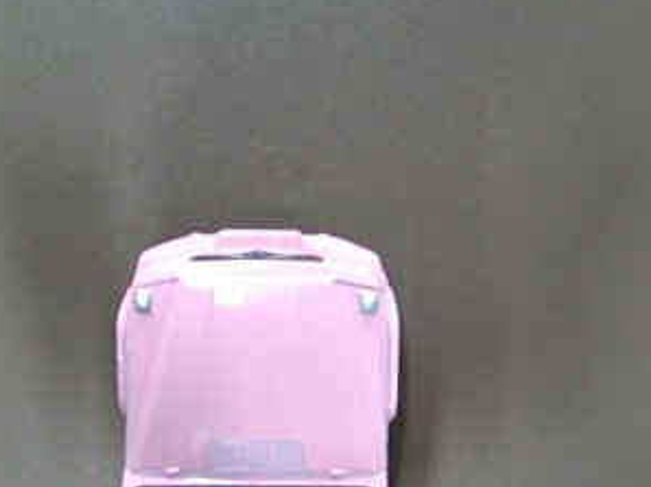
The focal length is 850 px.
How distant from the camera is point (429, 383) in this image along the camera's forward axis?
0.560 ft

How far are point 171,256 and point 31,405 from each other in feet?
0.180

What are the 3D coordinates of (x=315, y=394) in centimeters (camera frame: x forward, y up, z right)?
(13.7, -2.5, -0.2)

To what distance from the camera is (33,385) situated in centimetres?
16.9

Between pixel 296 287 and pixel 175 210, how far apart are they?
41mm

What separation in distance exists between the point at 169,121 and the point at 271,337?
0.053m

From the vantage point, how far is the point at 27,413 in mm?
170

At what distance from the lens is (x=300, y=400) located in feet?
0.448

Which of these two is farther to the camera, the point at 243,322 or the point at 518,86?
the point at 518,86

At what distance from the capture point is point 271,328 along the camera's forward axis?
5.39 inches

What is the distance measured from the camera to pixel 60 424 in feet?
0.559

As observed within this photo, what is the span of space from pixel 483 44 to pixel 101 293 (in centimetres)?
8.9

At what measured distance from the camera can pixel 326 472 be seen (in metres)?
0.136

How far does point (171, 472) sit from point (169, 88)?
7.3cm

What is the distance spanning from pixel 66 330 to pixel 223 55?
0.206 feet

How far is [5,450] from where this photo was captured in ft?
0.559

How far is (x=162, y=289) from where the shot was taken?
0.137m

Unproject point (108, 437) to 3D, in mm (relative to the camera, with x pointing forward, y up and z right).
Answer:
(171, -40, -45)

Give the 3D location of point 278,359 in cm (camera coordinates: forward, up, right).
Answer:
(13.7, -1.9, -0.8)

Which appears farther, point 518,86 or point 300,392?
point 518,86
